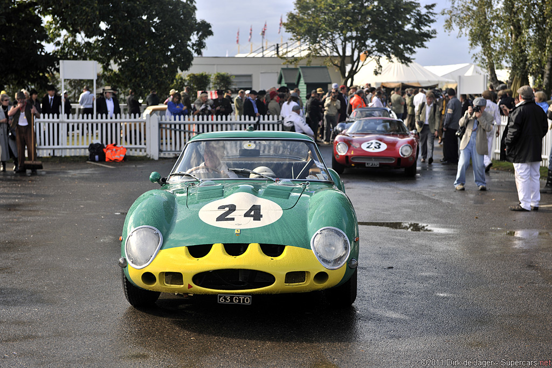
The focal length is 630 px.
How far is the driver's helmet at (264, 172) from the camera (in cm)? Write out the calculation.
Endpoints: (249, 175), (275, 175)
True size: about 24.9 cm
Size in the image = 275 - 249 = 26 px
Depth = focal length * true size / size in the image = 630 * 24.9 / 26 = 603.3 cm
